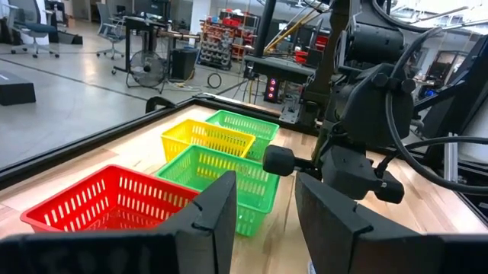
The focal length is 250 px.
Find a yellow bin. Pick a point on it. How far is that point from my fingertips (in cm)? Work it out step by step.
Where the fingertips would meet: pixel (269, 183), depth: about 11.0 cm
Yellow bin: pixel (194, 132), depth: about 56.8 cm
Forward = object depth - fingertip depth = 56.8 - 11.0 = 45.8 cm
Right of the fingertips: about -13.0 cm
Down from the fingertips: about -3.5 cm
Distance = sqrt(forward^2 + right^2 + down^2) = sqrt(45.8^2 + (-13.0)^2 + (-3.5)^2) = 47.7 cm
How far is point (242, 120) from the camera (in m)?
0.699
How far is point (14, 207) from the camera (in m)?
0.347
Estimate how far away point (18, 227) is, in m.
0.318
